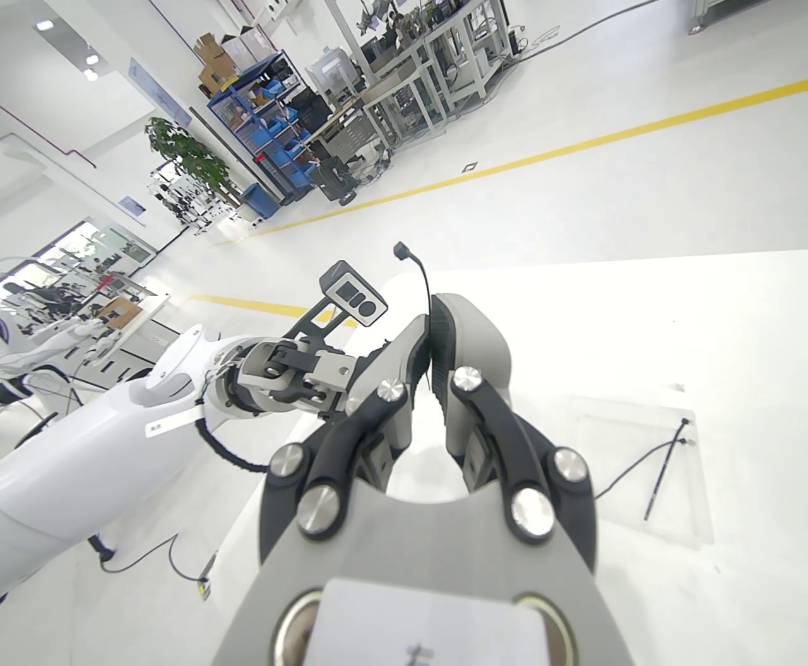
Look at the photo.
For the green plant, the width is 0.54 m.
